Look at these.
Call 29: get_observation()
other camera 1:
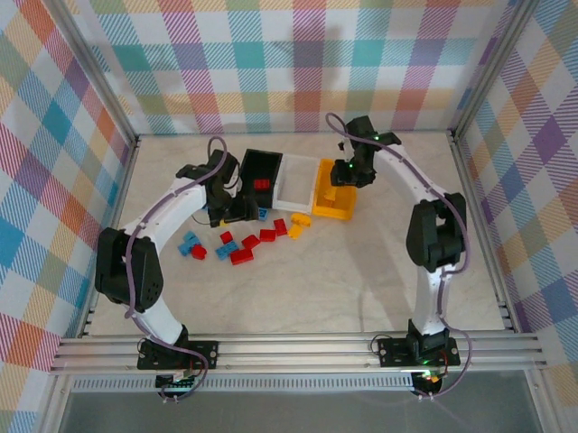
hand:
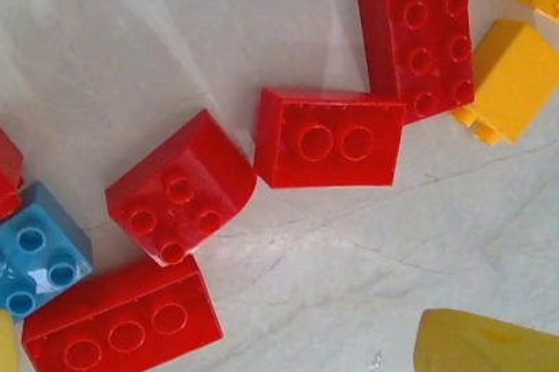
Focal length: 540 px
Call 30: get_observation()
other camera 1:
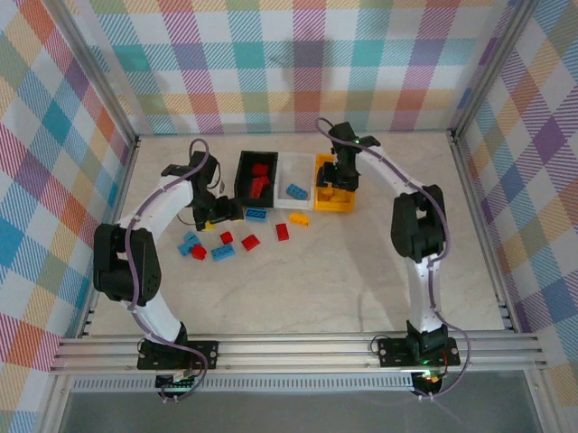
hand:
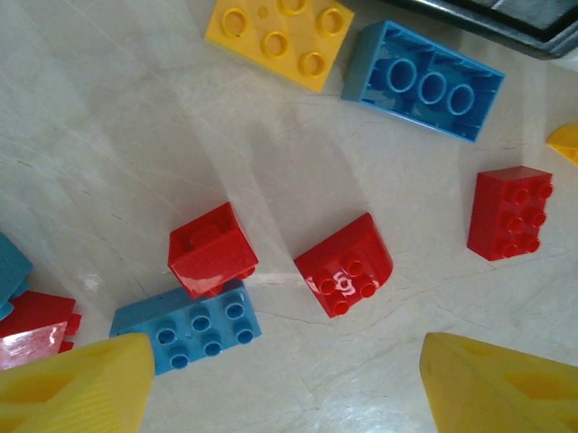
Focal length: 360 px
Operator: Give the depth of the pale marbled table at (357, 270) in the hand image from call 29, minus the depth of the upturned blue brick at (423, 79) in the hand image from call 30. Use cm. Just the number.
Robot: 8.7
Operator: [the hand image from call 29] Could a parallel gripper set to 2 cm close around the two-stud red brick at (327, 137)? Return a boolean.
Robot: false
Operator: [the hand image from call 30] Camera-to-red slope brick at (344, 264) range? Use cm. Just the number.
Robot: 17.1
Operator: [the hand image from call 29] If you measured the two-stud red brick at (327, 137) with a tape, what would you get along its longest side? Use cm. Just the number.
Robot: 5.2
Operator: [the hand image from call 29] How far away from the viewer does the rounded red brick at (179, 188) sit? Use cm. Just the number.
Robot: 17.7
